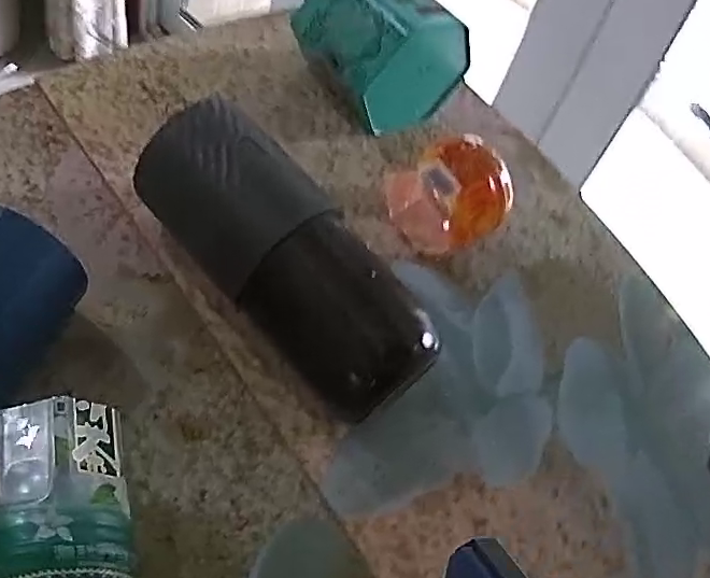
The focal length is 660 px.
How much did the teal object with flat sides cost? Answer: Can't tell from the photo
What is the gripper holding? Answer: Nothing
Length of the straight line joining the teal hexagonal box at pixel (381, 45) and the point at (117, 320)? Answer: About 243 mm
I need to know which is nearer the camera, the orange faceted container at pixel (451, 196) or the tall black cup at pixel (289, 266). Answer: The tall black cup
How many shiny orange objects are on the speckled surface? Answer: There is one shiny orange object.
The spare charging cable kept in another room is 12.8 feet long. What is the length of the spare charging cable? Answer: The spare charging cable is 12.8 feet long.
